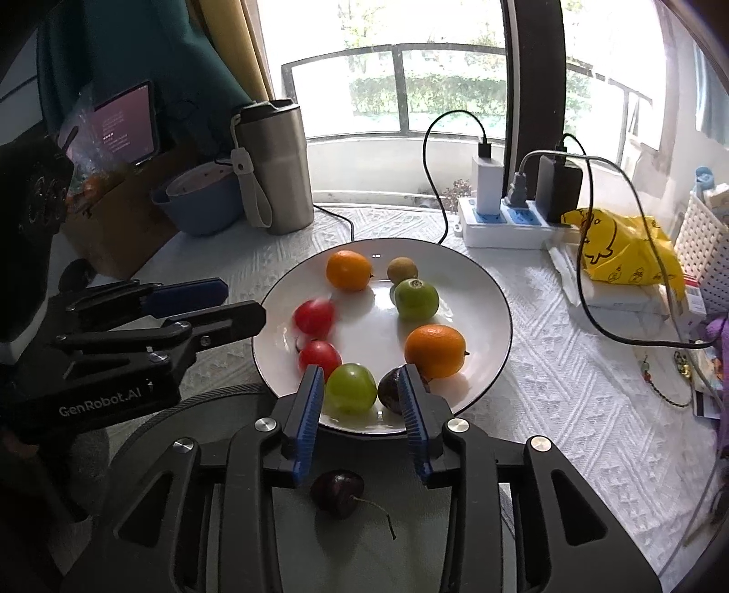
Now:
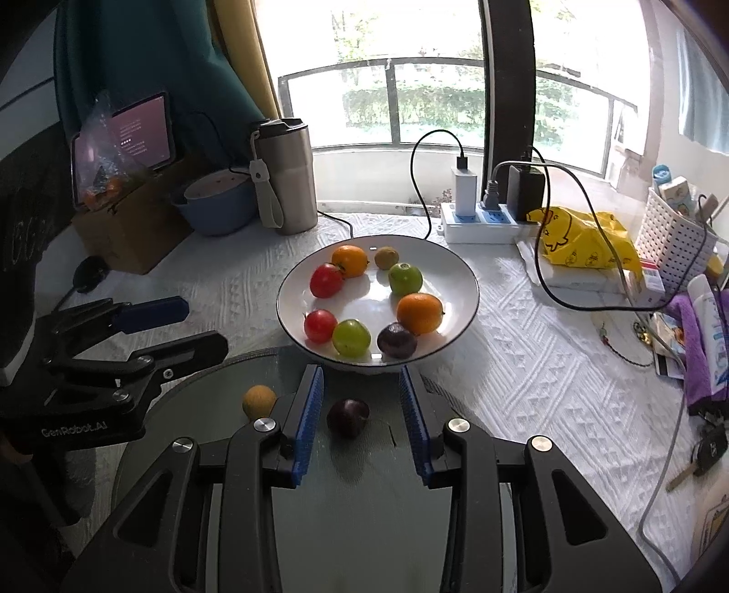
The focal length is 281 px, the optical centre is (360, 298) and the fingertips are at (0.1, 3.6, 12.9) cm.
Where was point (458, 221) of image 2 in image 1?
[480, 221]
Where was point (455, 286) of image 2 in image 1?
[479, 310]
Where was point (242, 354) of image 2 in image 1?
[217, 388]
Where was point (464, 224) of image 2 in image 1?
[488, 224]
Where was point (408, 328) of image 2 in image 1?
[420, 373]
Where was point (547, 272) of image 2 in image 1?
[588, 290]
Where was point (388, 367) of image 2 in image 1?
[393, 435]
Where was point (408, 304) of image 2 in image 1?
[420, 341]
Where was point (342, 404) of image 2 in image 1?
[332, 478]
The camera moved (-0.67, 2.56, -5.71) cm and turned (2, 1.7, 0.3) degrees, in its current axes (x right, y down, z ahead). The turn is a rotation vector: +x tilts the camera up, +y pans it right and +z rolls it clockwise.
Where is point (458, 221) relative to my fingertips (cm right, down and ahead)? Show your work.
Match in image 1: (480, 221)
Lens distortion: too large to triangulate
Depth ~ 32.5 cm
Right of the camera ~ 12.2 cm
Down from the camera ~ -9.5 cm
Offset = (right, down, depth) - fingertips = (12.2, -9.5, 32.5) - (0.1, 3.6, 12.9) = (12.1, -13.1, 19.6) cm
Between the fingers? no
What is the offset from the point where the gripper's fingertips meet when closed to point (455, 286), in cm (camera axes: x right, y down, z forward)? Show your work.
Match in image 1: (479, 310)
Lens distortion: small
With the camera's turn undone = (479, 310) rotated by (-2, -1.7, -0.3) degrees = (470, 319)
Parallax in y = 319 - 286 = 33 px
Pixels from centre = 319 - 298 = 21 px
Depth = (focal length * move down - pixels from centre * move ahead) / parallax = (281 * 2.56 - 21 * (-5.71)) / 33 = (719.36 - (-119.91)) / 33 = 839.27 / 33 = 25.4 cm
Right of the camera ~ 9.0 cm
Down from the camera ~ -1.1 cm
Offset = (right, down, depth) - fingertips = (9.0, -1.1, 25.4) - (0.1, 3.6, 12.9) = (8.9, -4.7, 12.5) cm
Between the fingers? no
